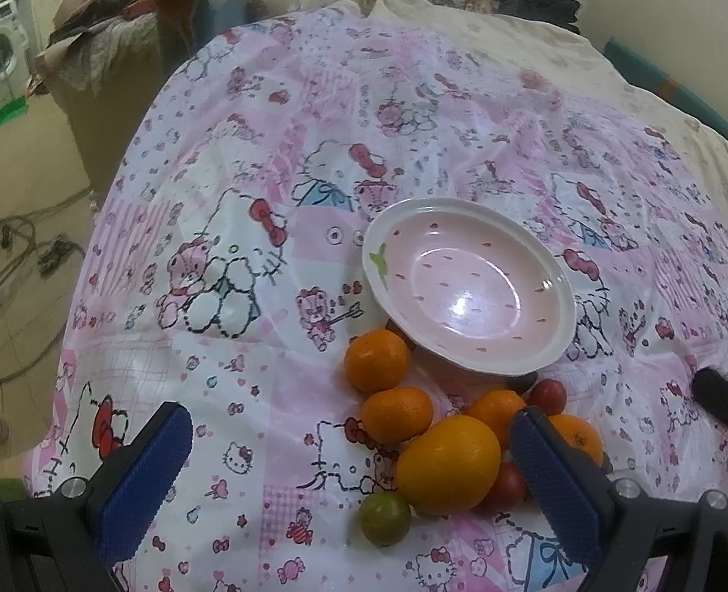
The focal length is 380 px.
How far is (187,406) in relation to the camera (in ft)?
0.653

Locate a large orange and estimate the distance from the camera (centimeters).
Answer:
[448,464], 18.1 centimeters

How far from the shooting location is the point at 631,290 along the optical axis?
1.156ft

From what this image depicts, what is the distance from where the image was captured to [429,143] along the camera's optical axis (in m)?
0.432

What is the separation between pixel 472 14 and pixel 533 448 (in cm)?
150.6

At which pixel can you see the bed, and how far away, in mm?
[469, 110], 535 mm

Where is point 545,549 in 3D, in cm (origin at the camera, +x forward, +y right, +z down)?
(18.1, 11.9, 16.2)

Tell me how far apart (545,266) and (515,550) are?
0.848ft

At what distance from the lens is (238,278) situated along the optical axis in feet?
0.832

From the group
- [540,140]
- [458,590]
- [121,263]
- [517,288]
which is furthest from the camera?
[540,140]

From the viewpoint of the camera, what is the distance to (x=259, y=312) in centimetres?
24.6

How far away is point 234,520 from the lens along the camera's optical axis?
16.9 centimetres

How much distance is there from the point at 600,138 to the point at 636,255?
0.341 m

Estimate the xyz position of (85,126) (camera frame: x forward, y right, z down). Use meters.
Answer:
(0.620, -0.633, -0.392)

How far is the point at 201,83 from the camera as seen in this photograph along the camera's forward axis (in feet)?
1.238

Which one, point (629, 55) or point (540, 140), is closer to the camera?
point (540, 140)

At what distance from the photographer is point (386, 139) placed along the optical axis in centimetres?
44.8

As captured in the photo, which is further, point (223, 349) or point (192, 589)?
point (223, 349)

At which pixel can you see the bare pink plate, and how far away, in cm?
(469, 299), 32.2 cm

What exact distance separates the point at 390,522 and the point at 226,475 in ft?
0.311
